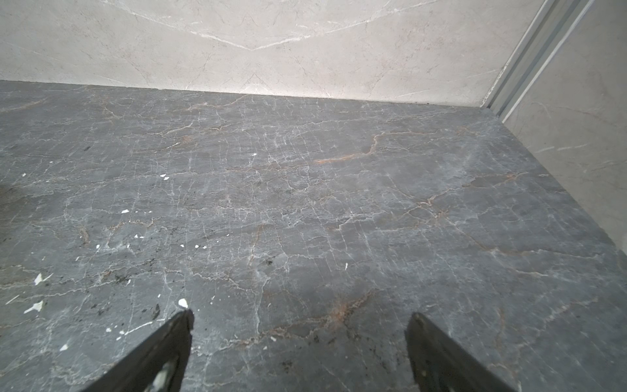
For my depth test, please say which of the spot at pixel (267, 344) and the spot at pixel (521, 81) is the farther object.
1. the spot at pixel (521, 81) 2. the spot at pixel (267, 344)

1

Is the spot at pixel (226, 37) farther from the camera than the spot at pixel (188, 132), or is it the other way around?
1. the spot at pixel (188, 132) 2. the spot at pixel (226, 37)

2

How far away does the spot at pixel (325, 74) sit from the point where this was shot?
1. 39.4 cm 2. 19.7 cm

1

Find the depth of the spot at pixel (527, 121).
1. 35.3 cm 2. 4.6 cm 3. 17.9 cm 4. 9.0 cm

1

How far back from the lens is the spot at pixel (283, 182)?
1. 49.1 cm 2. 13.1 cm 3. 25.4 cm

3

